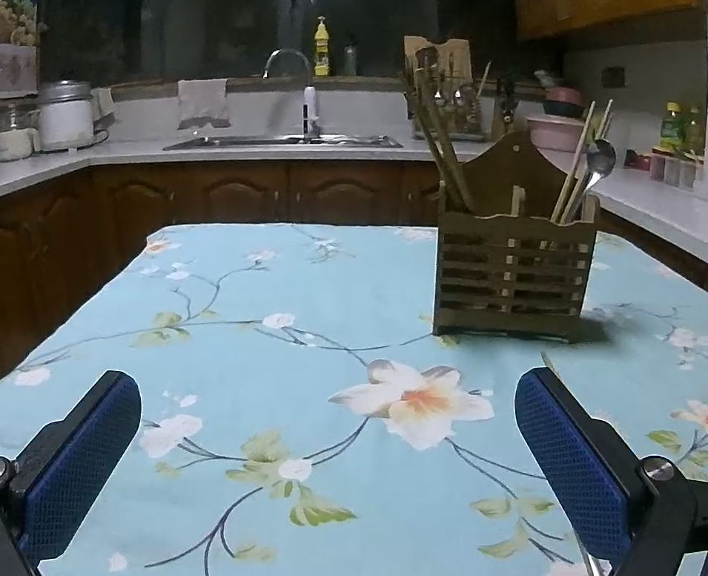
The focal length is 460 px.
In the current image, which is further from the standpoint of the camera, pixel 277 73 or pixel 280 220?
pixel 277 73

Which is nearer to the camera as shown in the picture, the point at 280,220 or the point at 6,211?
the point at 6,211

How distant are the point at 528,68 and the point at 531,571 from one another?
2.198 metres

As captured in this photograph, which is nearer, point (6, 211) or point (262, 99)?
point (6, 211)

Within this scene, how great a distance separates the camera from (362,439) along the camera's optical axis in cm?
28.9

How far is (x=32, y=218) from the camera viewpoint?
1.079 m

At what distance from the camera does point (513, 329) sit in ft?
1.357

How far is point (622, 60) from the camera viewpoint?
55.73 inches

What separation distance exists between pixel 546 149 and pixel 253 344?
1640mm

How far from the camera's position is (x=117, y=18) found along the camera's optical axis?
1775mm

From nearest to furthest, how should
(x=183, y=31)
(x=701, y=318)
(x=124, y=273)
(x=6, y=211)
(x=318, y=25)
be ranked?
(x=701, y=318) → (x=124, y=273) → (x=6, y=211) → (x=318, y=25) → (x=183, y=31)

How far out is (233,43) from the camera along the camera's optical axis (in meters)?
1.860

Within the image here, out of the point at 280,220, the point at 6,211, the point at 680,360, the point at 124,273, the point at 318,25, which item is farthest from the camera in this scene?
the point at 318,25

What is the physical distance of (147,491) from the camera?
0.229m

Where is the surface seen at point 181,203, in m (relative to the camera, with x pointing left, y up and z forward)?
(0.574, 0.277, 1.429)

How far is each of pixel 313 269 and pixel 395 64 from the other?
5.451 ft

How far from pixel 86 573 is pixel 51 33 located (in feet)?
8.504

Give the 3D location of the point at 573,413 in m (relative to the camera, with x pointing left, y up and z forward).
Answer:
(-0.047, -0.028, 0.088)

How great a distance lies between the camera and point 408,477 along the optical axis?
0.258 m

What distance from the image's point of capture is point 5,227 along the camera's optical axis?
957 millimetres

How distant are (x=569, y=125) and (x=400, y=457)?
66.79 inches

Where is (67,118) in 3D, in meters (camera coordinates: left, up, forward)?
(1.164, 0.668, 1.502)

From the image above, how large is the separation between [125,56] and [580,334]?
229.8 centimetres
